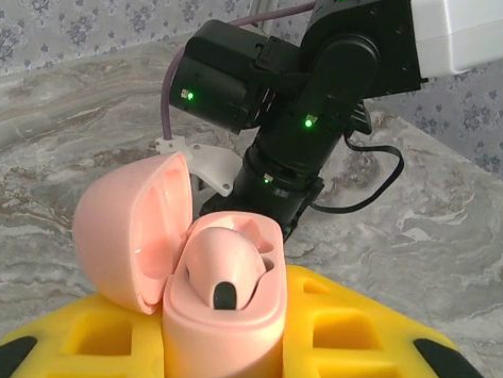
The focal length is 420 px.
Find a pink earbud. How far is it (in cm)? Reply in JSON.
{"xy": [224, 264], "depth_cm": 6.6}
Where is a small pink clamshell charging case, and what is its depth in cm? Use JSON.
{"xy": [144, 253], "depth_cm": 7.1}
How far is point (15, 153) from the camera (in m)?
0.475
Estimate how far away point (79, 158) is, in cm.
48.9
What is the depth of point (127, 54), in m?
0.689
